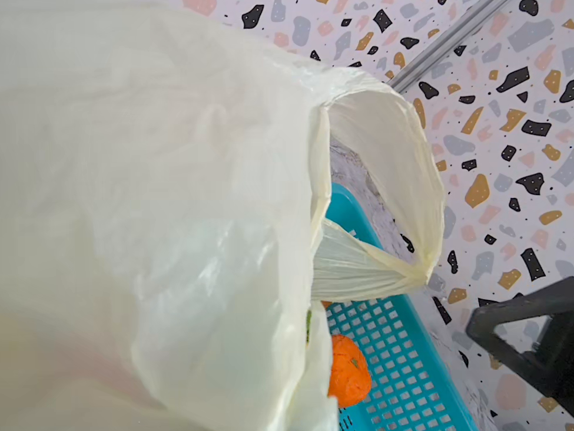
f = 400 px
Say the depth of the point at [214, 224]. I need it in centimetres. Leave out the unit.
7.4

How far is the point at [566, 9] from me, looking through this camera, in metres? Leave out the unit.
0.732

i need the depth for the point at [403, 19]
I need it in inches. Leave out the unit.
29.5

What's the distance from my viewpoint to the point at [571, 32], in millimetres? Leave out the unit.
729

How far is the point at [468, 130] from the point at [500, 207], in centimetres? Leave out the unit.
15.8

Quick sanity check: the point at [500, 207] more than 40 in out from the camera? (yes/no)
No

